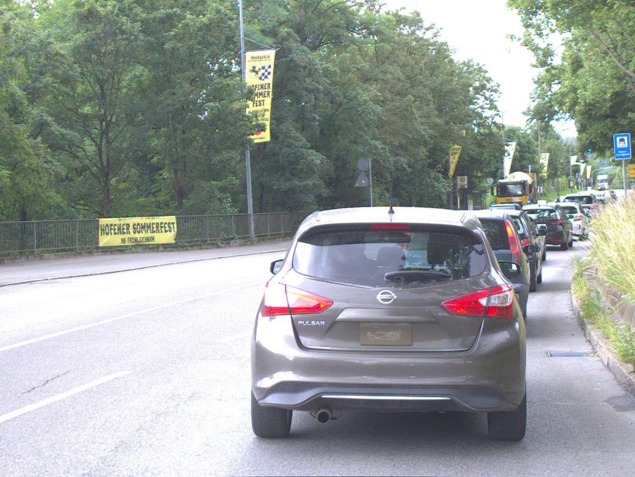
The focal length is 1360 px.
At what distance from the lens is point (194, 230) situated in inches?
1914

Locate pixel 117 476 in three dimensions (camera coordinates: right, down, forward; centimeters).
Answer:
(-115, 135, 780)

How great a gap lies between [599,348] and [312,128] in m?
51.2

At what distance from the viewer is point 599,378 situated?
1232 centimetres

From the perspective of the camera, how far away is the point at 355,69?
2591 inches

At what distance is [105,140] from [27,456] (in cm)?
4213

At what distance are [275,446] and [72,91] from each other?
138ft

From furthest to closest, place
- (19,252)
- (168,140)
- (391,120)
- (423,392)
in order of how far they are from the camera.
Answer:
(391,120) → (168,140) → (19,252) → (423,392)

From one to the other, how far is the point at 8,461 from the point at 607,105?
52141 mm

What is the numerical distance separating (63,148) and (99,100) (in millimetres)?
2254

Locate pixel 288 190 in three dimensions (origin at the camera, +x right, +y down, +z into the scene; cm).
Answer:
(-130, -213, 6108)

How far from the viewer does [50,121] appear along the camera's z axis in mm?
45335

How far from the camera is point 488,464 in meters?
8.23

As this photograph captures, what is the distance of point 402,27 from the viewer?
3006 inches

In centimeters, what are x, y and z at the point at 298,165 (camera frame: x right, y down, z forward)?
(-89, -338, 6364)

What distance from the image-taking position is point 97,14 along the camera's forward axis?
160 ft

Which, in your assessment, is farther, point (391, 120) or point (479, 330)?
point (391, 120)

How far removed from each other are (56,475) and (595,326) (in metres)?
9.74

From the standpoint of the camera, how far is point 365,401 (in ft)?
26.6

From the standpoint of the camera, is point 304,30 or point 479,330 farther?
point 304,30

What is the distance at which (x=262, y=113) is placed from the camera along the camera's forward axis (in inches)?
2108

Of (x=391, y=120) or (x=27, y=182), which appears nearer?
(x=27, y=182)

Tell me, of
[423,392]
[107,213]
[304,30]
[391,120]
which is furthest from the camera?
[391,120]
